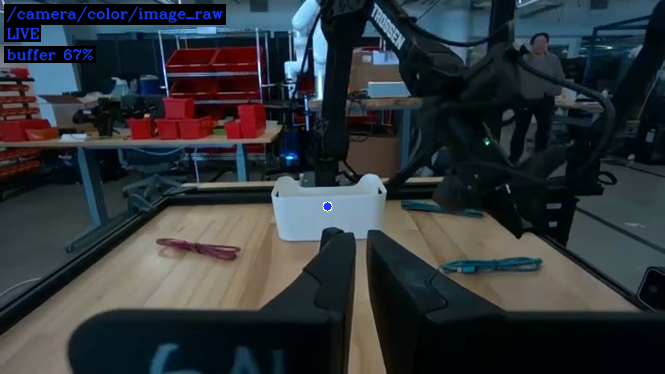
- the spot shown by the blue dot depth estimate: 549 mm
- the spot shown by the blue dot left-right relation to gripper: Left
